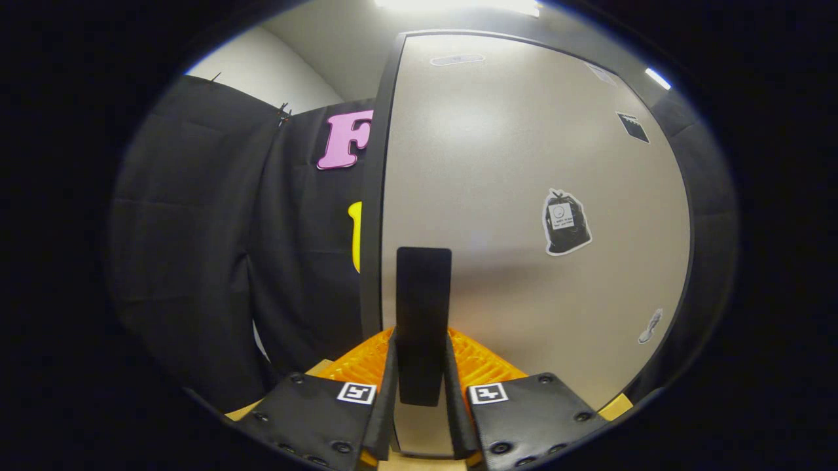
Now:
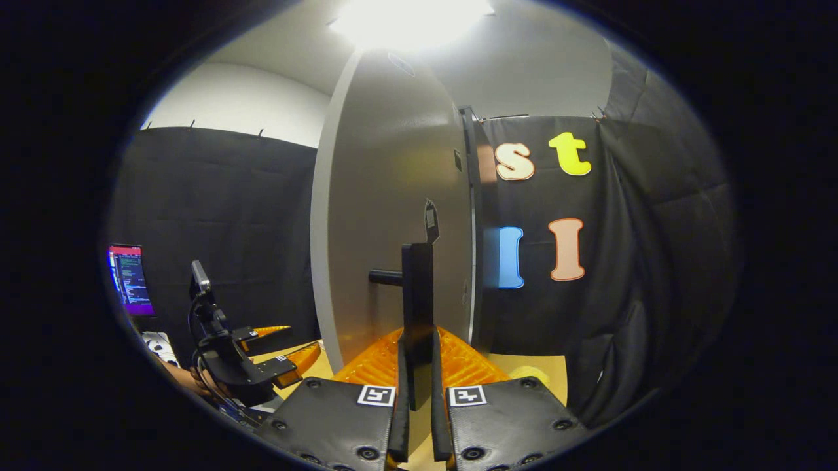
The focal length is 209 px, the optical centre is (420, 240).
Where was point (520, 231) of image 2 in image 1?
hidden
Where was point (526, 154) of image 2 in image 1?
hidden
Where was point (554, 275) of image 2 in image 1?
hidden
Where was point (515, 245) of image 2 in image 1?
hidden
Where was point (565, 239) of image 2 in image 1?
hidden
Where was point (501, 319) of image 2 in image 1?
hidden
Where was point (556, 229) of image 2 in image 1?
hidden
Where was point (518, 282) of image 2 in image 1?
hidden
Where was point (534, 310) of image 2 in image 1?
hidden
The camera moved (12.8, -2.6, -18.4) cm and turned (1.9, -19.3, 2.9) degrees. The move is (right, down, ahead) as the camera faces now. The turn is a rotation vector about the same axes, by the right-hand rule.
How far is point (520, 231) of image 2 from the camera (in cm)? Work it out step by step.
Same point in image 1: hidden, so can't triangulate
Depth by eye ≈ 81.8 cm
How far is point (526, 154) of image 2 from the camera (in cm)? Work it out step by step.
Same point in image 1: hidden, so can't triangulate
Depth by eye ≈ 83.7 cm
